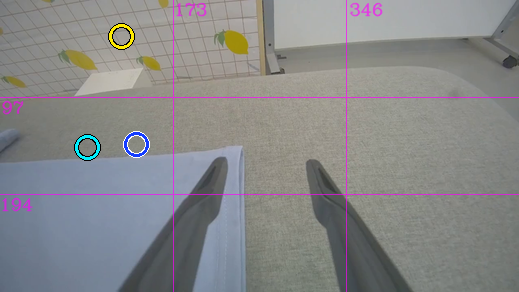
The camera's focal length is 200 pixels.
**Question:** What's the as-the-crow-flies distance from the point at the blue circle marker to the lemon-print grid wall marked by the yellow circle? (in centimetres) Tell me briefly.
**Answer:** It's about 60.1 centimetres.

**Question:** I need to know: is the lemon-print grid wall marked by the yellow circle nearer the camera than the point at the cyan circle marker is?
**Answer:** no

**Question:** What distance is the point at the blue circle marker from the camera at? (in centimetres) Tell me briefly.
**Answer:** Around 21.2 centimetres.

